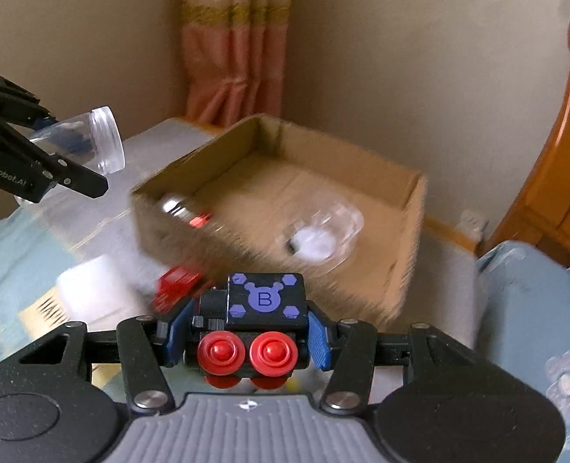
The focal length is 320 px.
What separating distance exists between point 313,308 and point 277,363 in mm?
27

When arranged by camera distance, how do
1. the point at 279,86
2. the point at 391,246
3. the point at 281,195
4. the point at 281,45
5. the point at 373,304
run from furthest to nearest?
the point at 279,86
the point at 281,45
the point at 281,195
the point at 391,246
the point at 373,304

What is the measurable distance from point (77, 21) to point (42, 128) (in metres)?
0.442

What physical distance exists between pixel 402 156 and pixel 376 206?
0.556m

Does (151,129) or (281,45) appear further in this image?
(281,45)

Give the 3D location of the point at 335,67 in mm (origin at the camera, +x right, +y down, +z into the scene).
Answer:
(158, -472, 854)

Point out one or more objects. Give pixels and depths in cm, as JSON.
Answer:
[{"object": "red toy", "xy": [176, 284], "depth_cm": 26.2}, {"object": "jar", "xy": [93, 139], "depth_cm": 19.4}, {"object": "box", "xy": [408, 245], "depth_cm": 30.1}]

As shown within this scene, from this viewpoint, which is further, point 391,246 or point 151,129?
point 151,129

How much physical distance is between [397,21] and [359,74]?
7.82 inches

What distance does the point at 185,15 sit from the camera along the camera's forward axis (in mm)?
590

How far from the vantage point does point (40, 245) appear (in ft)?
0.976

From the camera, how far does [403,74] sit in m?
0.769

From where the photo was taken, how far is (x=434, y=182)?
897mm

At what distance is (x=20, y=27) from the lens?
13.07 inches

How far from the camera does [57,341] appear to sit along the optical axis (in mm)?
71

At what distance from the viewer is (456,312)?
336mm

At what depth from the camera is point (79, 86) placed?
0.513m

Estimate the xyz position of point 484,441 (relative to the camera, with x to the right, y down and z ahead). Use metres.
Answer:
(0.036, 0.036, 0.040)
